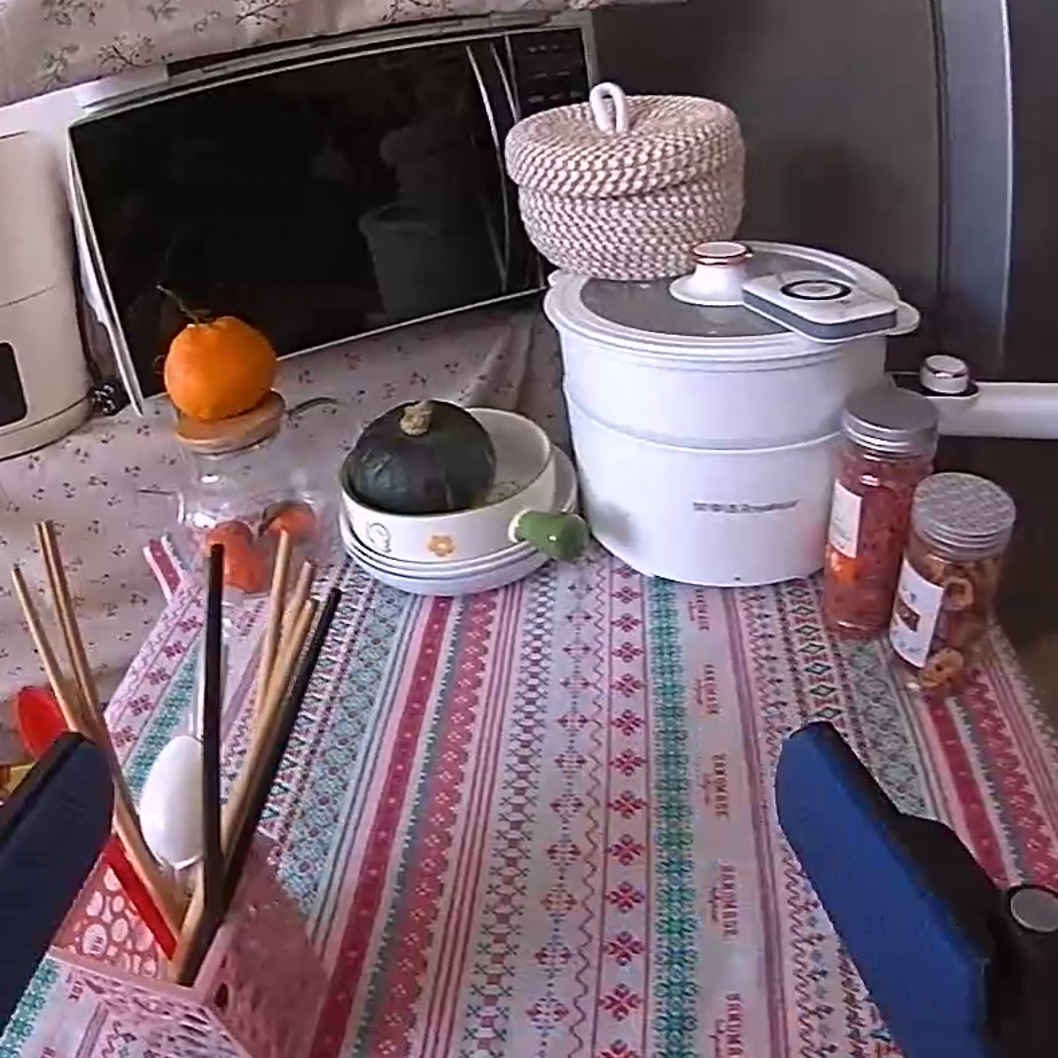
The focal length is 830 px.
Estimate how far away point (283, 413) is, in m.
0.588
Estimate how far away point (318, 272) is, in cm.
67.3
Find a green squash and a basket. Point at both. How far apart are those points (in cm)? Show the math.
Green squash: pixel (427, 456), depth: about 54.8 cm
Basket: pixel (620, 178), depth: about 47.2 cm
Offset in the image plane: about 20.6 cm
Depth offset = 54.8 - 47.2 = 7.6 cm
Straight-line distance = sqrt(offset in the image plane^2 + depth offset^2) = sqrt(20.6^2 + 7.6^2) = 22.0 cm
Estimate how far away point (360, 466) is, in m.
0.565
